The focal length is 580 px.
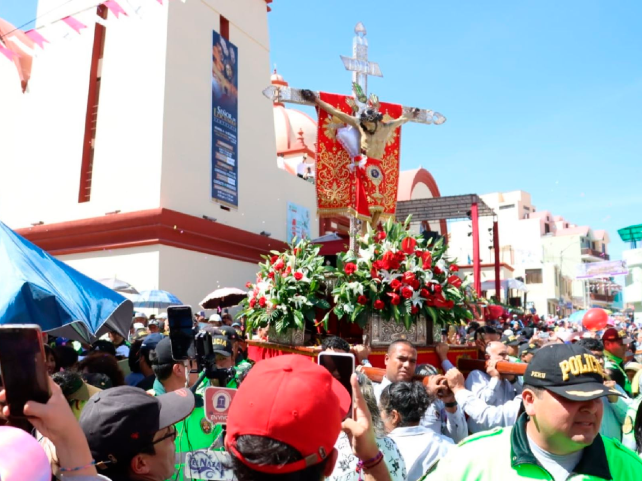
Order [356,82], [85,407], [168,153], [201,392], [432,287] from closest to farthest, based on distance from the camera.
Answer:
[85,407]
[201,392]
[432,287]
[356,82]
[168,153]

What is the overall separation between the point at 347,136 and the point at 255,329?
14.1 feet

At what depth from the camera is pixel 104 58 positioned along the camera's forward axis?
1636 cm

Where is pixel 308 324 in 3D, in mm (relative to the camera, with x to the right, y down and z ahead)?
(-163, 1134, 7811)

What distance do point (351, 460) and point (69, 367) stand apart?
3.77 m

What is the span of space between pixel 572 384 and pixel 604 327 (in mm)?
8342

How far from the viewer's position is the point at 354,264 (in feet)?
21.8

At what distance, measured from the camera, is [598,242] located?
67.3 m

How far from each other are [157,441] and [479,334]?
579 centimetres

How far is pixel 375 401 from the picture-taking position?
299cm

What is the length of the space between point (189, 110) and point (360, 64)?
21.9ft

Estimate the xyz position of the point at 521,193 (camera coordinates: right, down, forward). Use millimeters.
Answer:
(22491, -5221, 65123)

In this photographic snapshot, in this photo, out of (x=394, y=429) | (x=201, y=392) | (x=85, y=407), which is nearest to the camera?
(x=85, y=407)

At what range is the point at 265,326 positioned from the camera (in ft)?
24.8

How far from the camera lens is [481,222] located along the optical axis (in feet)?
140

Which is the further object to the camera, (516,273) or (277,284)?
(516,273)

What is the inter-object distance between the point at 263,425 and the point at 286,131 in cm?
2429

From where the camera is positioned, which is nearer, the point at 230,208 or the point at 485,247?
the point at 230,208

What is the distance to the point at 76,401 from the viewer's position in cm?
329

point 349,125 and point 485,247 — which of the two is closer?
point 349,125

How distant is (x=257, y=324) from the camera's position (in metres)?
7.48

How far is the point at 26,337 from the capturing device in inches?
62.7

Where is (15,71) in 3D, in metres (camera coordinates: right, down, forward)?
(-9.63, -5.34, 18.10)
